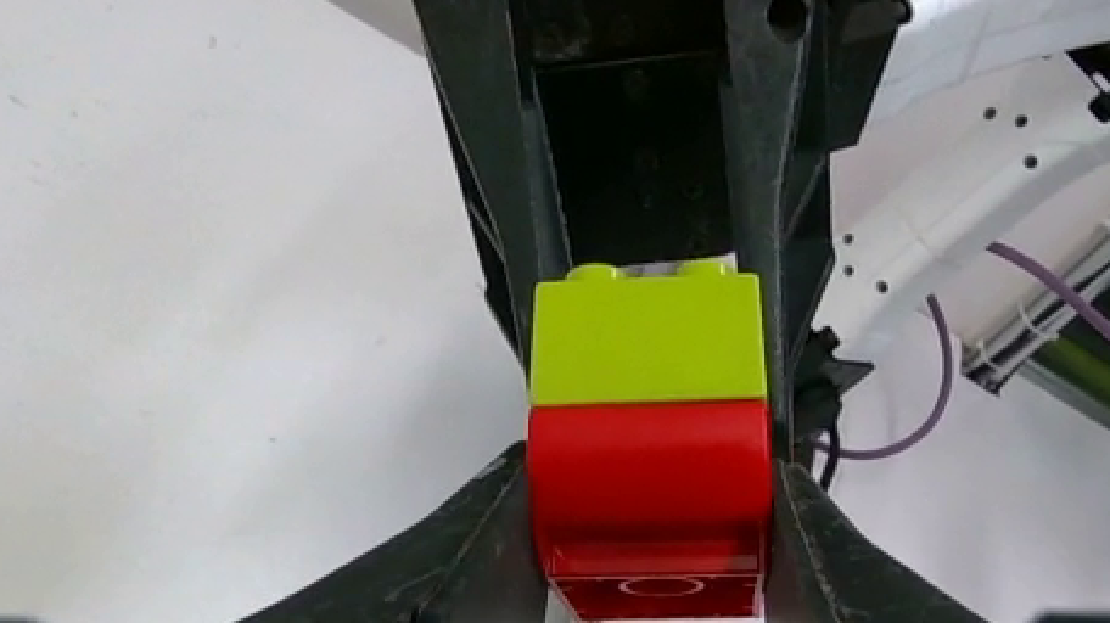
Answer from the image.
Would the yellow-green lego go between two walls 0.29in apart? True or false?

False

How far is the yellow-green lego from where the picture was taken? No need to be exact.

5in

